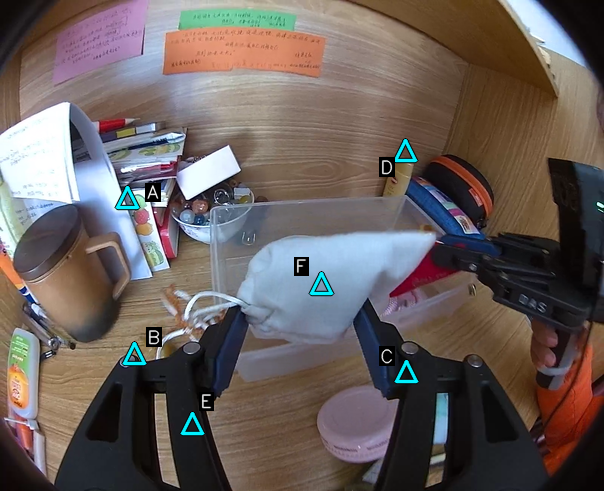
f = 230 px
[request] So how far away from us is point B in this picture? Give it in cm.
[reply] 16.1
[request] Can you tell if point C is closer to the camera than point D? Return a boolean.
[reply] true
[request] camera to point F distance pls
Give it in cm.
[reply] 9.8
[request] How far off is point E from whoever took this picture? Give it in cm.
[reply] 4.2
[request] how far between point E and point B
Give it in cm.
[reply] 18.7
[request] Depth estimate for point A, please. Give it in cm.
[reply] 17.4
